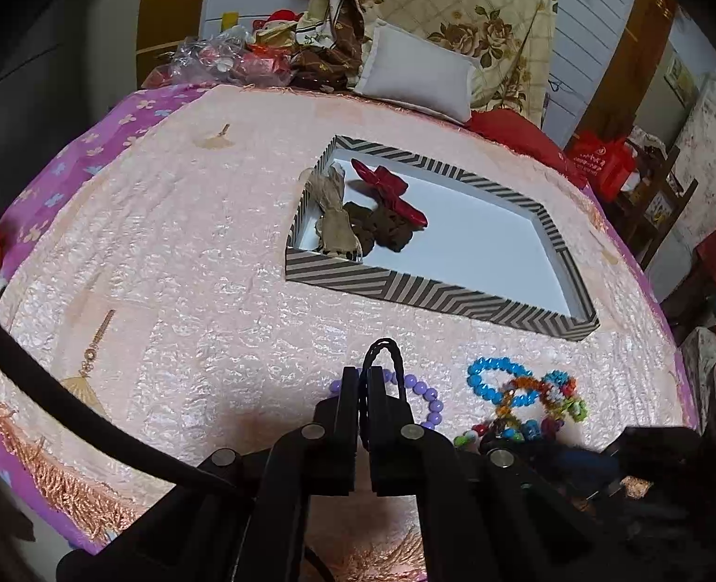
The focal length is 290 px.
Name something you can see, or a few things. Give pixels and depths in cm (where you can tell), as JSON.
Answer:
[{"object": "blue bead bracelet", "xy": [493, 380]}, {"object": "dark brown scrunchie", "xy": [383, 226], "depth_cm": 25.6}, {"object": "red fabric bow", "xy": [390, 193], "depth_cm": 27.0}, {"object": "shiny peach quilted bedspread", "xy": [186, 287], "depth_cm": 20.1}]

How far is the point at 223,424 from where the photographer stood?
0.149m

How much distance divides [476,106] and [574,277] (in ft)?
3.104

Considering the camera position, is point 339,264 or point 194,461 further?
point 339,264

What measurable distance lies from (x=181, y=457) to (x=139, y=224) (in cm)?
23.1

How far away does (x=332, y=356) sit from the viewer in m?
0.196

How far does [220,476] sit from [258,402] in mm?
115

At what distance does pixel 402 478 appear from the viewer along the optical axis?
6.3 centimetres

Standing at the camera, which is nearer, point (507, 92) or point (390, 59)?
point (390, 59)

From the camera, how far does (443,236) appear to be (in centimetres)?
30.5

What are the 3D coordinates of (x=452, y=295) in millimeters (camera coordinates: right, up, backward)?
(74, -3, -217)

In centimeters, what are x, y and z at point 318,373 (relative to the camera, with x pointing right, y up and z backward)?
(-2.6, -5.5, -18.6)

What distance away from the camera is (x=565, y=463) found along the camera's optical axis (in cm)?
9.2

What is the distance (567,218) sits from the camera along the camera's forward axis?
0.477m

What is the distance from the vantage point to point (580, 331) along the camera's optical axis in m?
0.241

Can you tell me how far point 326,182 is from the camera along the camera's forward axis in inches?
10.01

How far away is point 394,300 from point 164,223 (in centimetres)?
23.8

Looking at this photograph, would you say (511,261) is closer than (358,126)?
Yes
